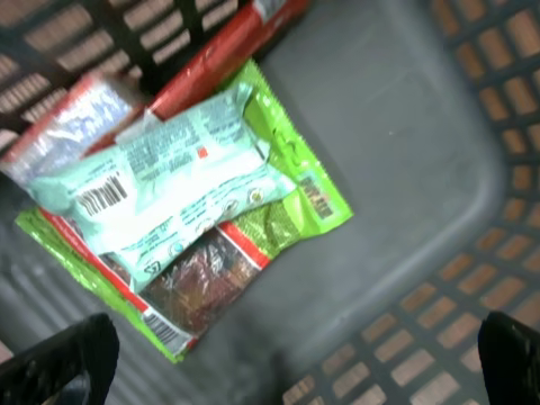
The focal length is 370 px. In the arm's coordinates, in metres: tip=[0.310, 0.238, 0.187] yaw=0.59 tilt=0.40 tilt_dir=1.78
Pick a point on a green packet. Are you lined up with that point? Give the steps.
Green packet: pixel (289, 203)
Where the gripper would land: (263, 234)
Gap right in the picture: about 0.020 m
Gap up in the picture: about 0.020 m
Picture right, in the arm's axes = (cos(yaw), sin(yaw)) = (cos(0.59), sin(0.59)) = (0.831, 0.556)
Picture up, in the arm's axes = (-sin(yaw), cos(yaw)) = (-0.556, 0.831)
Move = gap right * picture right + gap up * picture up = 0.020 * (0.831, 0.556) + 0.020 * (-0.556, 0.831) = (0.005, 0.028) m
Target = tip + move = (0.310, 0.238) + (0.005, 0.028) = (0.315, 0.266) m
Distance to move = sqrt(0.005^2 + 0.028^2) = 0.028 m
Lined up (within 0.02 m)? 0.028 >= 0.02, so no
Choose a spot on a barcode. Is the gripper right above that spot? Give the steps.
Barcode: pixel (104, 195)
Where the gripper would land: (263, 234)
Gap right in the picture: about -0.084 m
Gap up in the picture: about 0.030 m
Picture right, in the arm's axes = (cos(yaw), sin(yaw)) = (cos(0.59), sin(0.59)) = (0.831, 0.556)
Picture up, in the arm's axes = (-sin(yaw), cos(yaw)) = (-0.556, 0.831)
Move = gap right * picture right + gap up * picture up = -0.084 * (0.831, 0.556) + 0.030 * (-0.556, 0.831) = (-0.086, -0.022) m
Target = tip + move = (0.310, 0.238) + (-0.086, -0.022) = (0.224, 0.216) m
Distance to move = sqrt((-0.086)^2 + (-0.022)^2) = 0.089 m
Lined up (within 0.02 m)? 0.089 >= 0.02, so no
